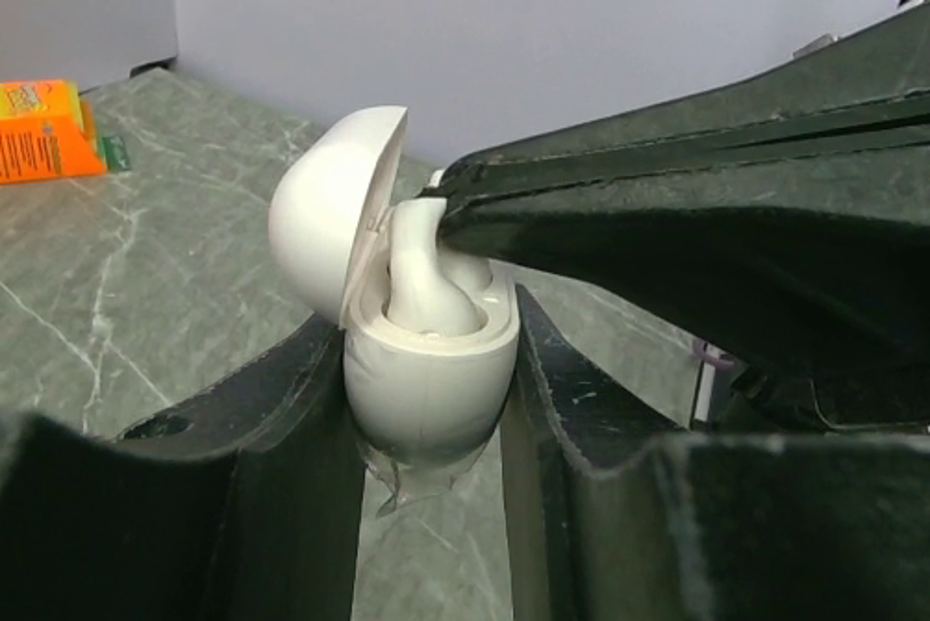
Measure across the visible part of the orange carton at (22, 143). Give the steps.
Physical span ≈ 9.5 cm
Edges: (18, 81), (25, 181)
Span in pixels = √((25 - 18)² + (181 - 81)²) = 100 px
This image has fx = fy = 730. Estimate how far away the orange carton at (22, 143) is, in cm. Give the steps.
Depth = focal length × physical span / span in pixels = 730 × 9.5 / 100 = 69.3 cm
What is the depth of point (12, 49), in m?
0.738
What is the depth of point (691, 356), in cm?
61.9
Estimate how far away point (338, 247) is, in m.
0.088
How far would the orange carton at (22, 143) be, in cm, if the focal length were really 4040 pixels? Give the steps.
Depth = focal length × physical span / span in pixels = 4040 × 9.5 / 100 = 383.8 cm
